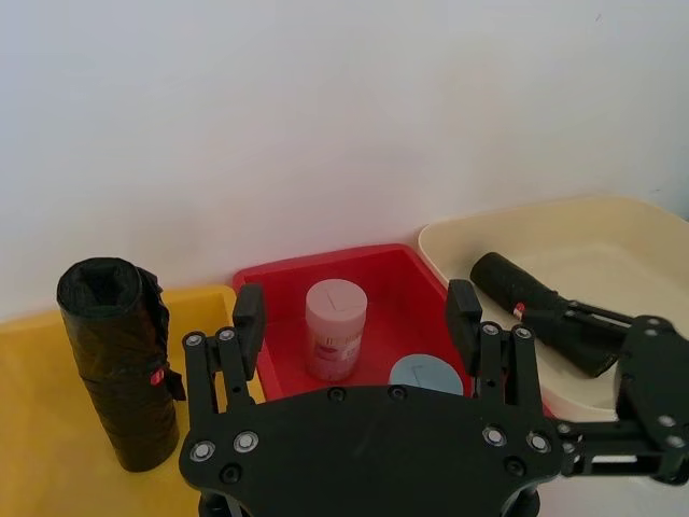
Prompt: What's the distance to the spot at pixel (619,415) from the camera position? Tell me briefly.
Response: The range from the camera to the spot at pixel (619,415) is 187 mm.

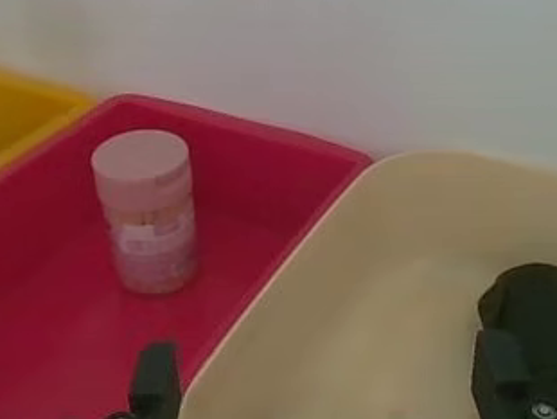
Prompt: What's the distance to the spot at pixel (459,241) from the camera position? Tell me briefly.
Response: The range from the camera to the spot at pixel (459,241) is 399 mm.

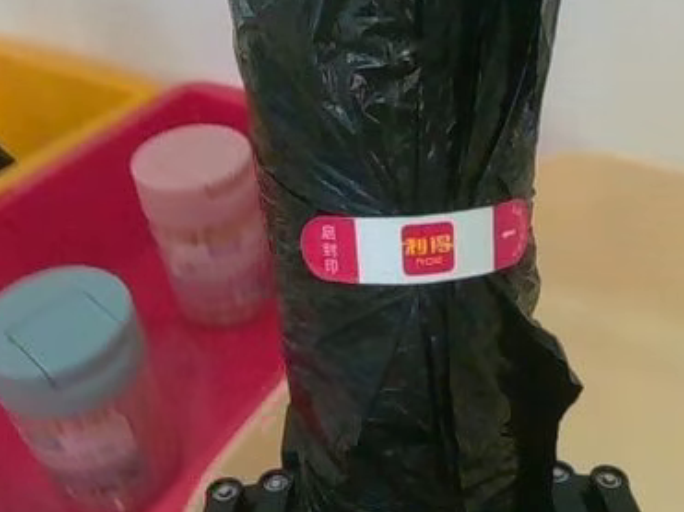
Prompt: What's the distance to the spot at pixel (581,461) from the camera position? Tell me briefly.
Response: The range from the camera to the spot at pixel (581,461) is 274 mm.

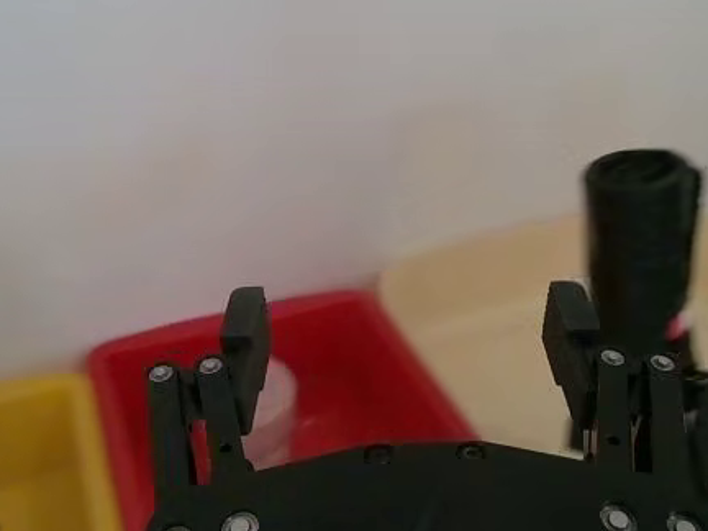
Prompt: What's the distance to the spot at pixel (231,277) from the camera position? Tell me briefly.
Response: The range from the camera to the spot at pixel (231,277) is 403 mm.

